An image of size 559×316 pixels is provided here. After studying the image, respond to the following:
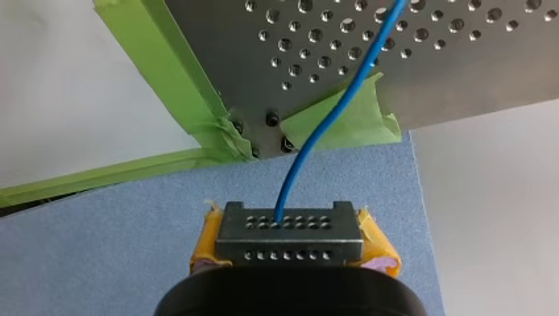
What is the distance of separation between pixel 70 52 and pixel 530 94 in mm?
315

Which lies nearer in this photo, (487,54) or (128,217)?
(487,54)

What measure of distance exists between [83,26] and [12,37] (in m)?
0.054

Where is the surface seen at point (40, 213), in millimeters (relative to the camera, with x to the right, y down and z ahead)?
(-250, 47, 414)

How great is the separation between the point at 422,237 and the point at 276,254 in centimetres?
36.9

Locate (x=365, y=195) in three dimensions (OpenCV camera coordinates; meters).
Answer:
(0.086, 0.027, 0.401)

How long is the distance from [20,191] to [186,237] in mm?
173

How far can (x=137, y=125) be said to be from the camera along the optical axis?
32.3 cm

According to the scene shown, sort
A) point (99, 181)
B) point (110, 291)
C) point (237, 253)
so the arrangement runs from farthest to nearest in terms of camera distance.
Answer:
point (110, 291)
point (99, 181)
point (237, 253)

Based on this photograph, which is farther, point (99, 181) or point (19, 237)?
point (19, 237)

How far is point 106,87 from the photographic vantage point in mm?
293

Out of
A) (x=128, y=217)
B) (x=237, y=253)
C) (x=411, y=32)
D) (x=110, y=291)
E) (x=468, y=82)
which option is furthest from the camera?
(x=110, y=291)

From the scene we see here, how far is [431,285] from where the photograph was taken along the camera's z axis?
48.5cm

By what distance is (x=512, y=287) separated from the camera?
602mm

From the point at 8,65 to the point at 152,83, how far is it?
10.1 cm

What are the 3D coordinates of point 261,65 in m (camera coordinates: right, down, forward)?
(-0.013, -0.070, 0.267)

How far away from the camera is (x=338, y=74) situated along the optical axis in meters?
0.269

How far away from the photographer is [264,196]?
1.301 ft

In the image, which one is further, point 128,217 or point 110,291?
point 110,291

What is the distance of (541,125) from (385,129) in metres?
0.178

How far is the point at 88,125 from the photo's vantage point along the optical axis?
326 mm

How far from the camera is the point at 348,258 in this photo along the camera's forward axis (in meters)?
0.109

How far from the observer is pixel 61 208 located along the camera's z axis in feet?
1.341
